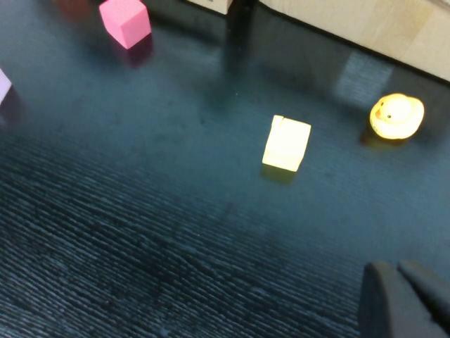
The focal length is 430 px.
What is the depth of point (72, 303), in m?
0.368
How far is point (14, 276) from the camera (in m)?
0.375
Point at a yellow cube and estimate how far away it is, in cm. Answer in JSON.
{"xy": [286, 144], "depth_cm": 38.8}
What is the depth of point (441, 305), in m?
0.093
